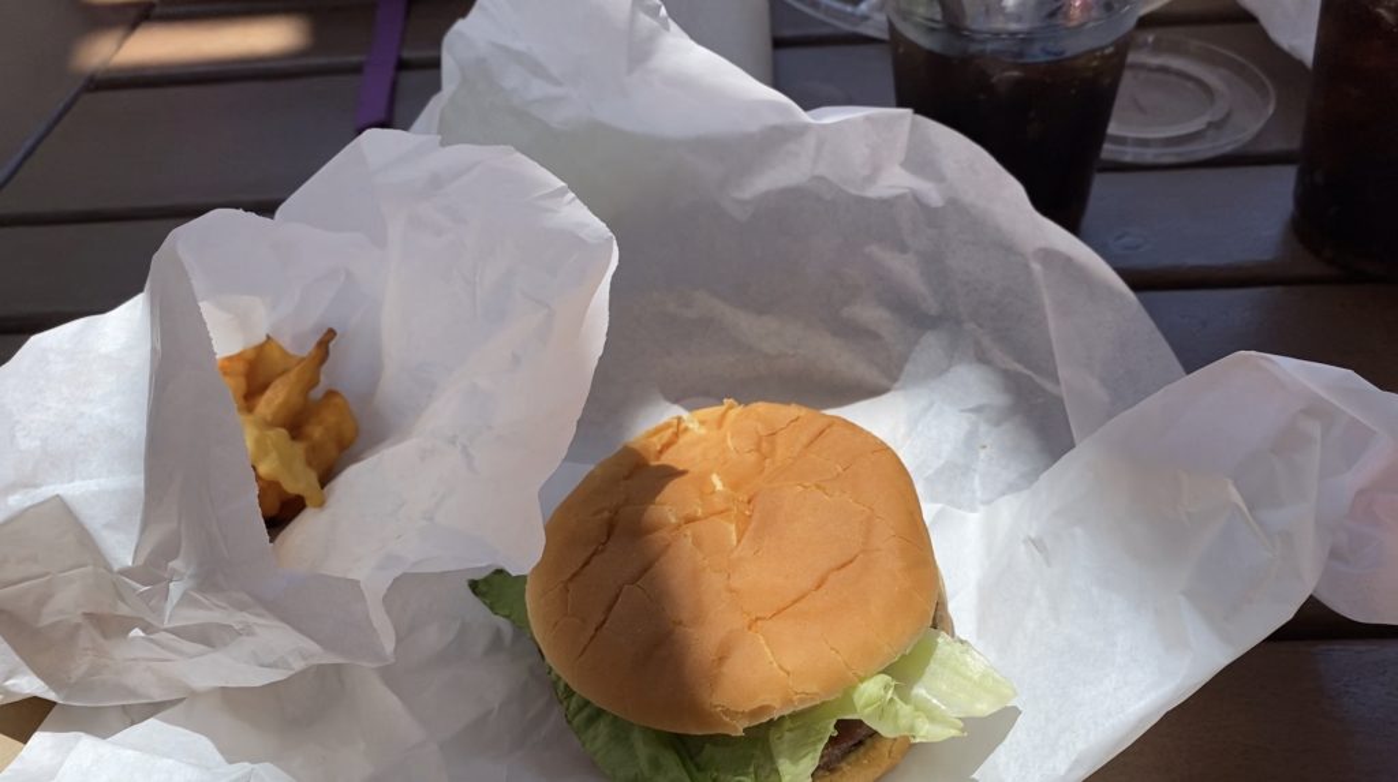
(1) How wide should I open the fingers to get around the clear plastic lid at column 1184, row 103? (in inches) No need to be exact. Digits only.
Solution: 3
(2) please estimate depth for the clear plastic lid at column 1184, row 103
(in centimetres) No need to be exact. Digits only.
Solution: 102
